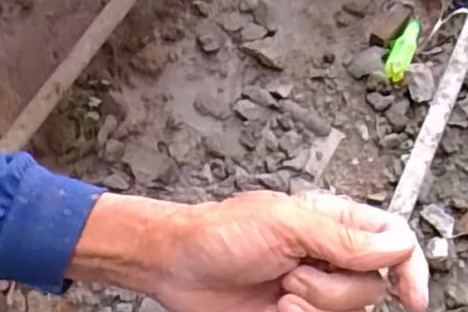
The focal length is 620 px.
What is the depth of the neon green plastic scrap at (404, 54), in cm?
171.5
